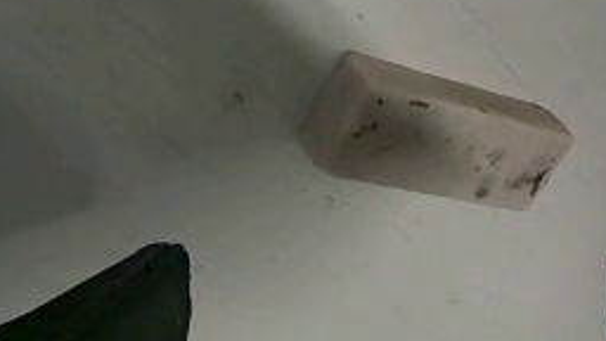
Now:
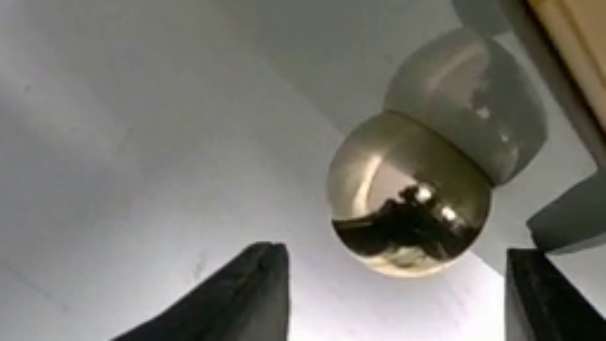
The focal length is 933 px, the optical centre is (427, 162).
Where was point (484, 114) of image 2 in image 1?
out of view
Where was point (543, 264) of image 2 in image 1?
on the gripper
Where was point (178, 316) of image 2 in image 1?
on the gripper
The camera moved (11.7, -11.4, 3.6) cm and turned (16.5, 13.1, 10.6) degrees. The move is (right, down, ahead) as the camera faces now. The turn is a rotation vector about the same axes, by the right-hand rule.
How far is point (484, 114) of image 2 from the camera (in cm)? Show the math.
Same point in image 1: out of view, so can't triangulate
Estimated depth ≈ 13.8 cm
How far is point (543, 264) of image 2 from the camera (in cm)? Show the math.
Same point in image 1: it moves with the camera, so can't triangulate
Estimated depth ≈ 13.2 cm
